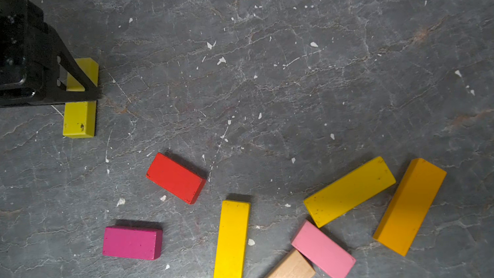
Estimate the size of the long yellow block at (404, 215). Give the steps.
Actual size ≈ 9.1 cm
Edge pixels: (388, 247), (431, 163)
Size in the image = √((431 - 388)² + (247 - 163)²) = 94 px
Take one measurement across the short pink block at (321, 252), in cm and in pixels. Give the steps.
Actual size ≈ 2.9 cm
Edge pixels: (314, 263), (332, 240)
Size in the image = √((332 - 314)² + (263 - 240)²) = 29 px
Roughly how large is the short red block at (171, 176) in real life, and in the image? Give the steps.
Actual size ≈ 6.3 cm
Edge pixels: (151, 164), (199, 193)
Size in the image = √((199 - 151)² + (193 - 164)²) = 56 px
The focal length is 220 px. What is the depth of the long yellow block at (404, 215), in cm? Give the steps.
Depth = focal length × actual size / size in the image = 220 × 9.1 / 94 = 21.3 cm
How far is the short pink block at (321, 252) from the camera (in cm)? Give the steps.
Depth = focal length × actual size / size in the image = 220 × 2.9 / 29 = 22.0 cm
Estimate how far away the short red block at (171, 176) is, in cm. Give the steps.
Depth = focal length × actual size / size in the image = 220 × 6.3 / 56 = 24.8 cm
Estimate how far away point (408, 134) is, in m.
0.248
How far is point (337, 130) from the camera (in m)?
0.254
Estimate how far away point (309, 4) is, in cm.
27.0
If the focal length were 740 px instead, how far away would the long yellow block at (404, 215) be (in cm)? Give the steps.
Depth = focal length × actual size / size in the image = 740 × 9.1 / 94 = 71.6 cm
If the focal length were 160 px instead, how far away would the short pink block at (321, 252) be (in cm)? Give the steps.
Depth = focal length × actual size / size in the image = 160 × 2.9 / 29 = 16.0 cm
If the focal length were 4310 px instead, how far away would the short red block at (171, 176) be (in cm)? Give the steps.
Depth = focal length × actual size / size in the image = 4310 × 6.3 / 56 = 484.9 cm
